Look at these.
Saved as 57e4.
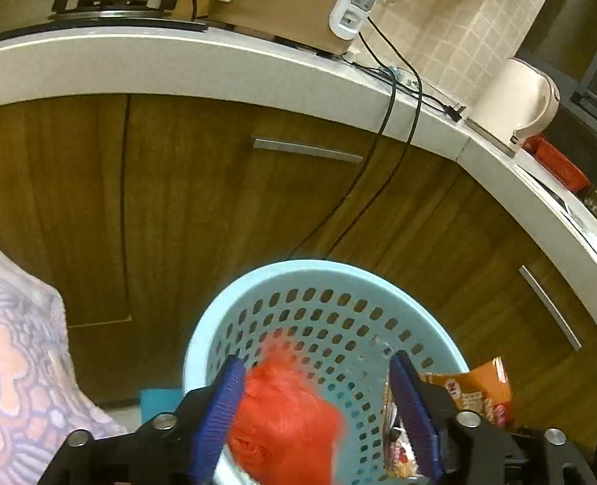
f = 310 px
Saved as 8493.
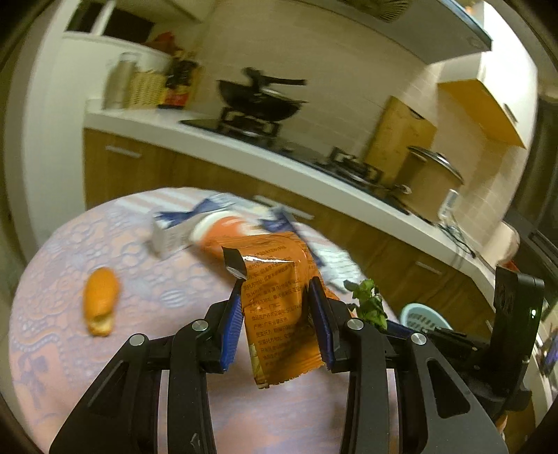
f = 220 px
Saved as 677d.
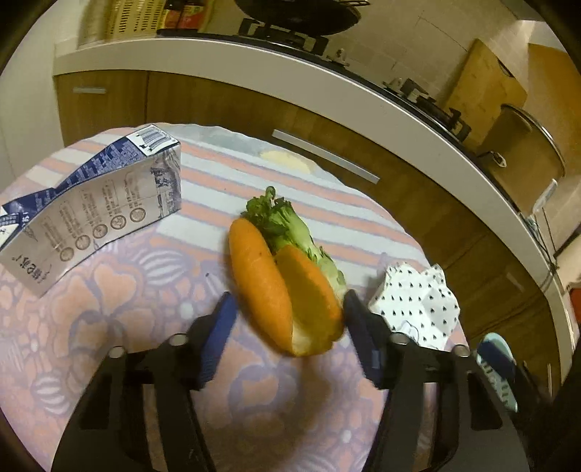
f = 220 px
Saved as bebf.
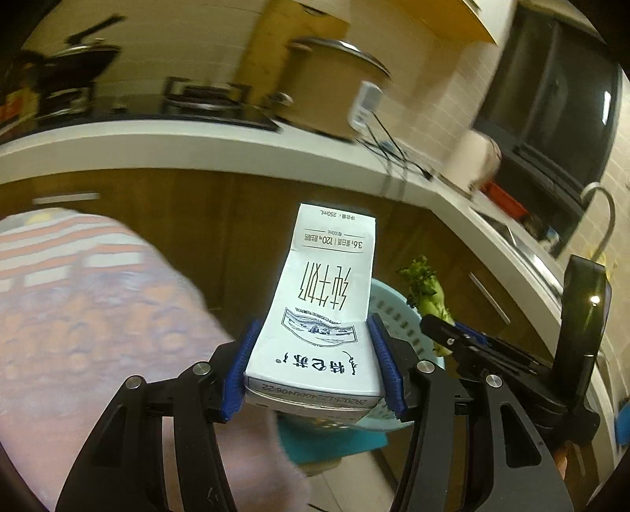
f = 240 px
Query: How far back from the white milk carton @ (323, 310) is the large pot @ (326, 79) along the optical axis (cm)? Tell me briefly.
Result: The gap is 28.0 centimeters.
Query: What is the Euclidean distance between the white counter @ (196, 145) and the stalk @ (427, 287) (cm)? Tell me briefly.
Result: Just about 31.7 centimeters.
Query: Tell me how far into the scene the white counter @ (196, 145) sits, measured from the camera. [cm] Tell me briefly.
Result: Approximately 26.6 centimeters.
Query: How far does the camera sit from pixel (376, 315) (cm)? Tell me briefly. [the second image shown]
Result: It's 17.3 centimeters away.
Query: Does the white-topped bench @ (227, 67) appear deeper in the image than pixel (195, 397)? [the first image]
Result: yes
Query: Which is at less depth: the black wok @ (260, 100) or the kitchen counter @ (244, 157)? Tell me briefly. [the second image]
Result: The closer one is the kitchen counter.
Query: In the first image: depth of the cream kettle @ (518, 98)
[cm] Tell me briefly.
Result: Around 52.9 centimeters.
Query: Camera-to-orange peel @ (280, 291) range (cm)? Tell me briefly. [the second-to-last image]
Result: It's roughly 11.2 centimeters from the lens.
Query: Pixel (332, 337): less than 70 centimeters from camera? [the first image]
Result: yes
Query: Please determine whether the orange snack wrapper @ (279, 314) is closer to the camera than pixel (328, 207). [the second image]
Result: yes
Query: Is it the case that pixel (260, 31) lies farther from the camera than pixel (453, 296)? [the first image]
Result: no
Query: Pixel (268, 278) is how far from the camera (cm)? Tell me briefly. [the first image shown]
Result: Estimated at 27.4 centimeters.
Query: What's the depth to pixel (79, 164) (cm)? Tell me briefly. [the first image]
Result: That's 24.0 centimeters.
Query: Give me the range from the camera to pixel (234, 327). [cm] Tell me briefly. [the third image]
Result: 11.6 centimeters from the camera.
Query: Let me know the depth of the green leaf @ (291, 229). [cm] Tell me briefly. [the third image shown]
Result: Around 14.0 centimeters.
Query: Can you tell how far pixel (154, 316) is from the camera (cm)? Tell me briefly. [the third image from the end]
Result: The camera is 18.6 centimeters from pixel (154, 316).
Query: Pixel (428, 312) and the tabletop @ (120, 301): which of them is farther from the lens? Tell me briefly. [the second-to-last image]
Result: Farther: pixel (428, 312)
